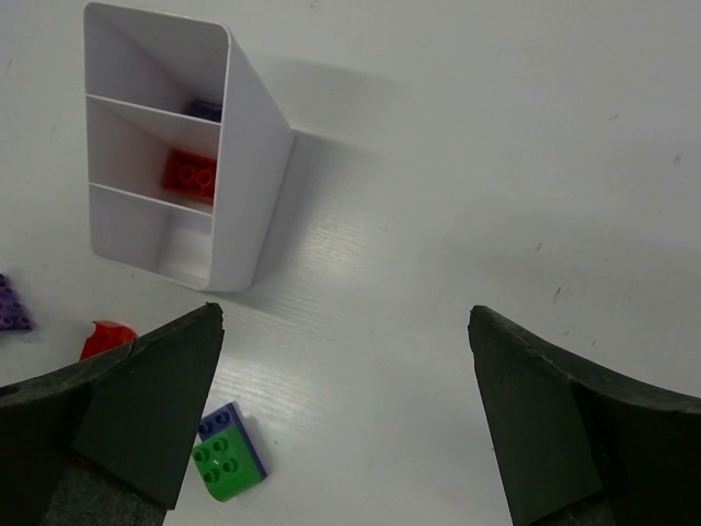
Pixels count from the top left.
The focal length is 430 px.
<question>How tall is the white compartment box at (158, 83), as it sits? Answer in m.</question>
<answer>Approximately 0.127 m.</answer>
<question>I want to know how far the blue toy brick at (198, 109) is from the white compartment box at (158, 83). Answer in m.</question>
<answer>Approximately 0.040 m.</answer>
